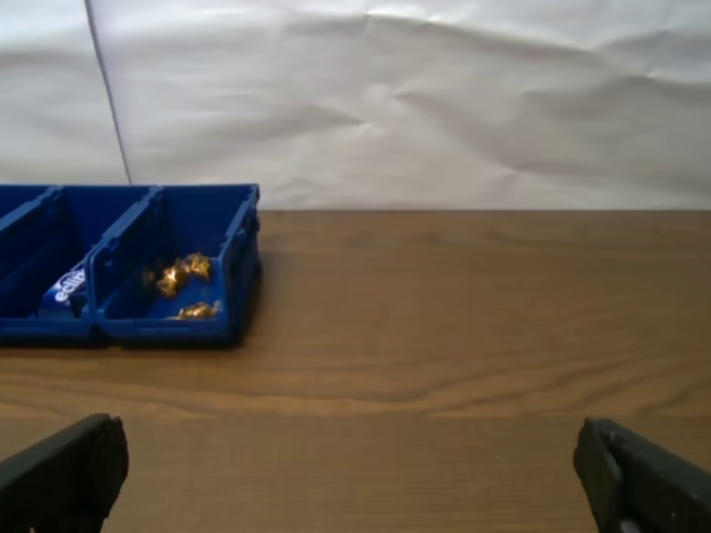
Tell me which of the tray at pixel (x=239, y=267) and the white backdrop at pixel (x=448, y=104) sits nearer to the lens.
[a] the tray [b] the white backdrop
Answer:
a
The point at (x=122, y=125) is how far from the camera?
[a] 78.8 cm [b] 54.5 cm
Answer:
b
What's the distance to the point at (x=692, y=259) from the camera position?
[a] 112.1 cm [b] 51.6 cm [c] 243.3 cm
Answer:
b
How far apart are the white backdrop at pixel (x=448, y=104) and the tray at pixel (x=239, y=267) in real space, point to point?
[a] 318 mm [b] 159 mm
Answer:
a
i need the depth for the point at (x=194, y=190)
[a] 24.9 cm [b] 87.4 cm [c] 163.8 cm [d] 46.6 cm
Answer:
d
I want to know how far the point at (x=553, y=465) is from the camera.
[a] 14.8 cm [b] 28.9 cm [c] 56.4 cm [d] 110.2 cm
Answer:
b
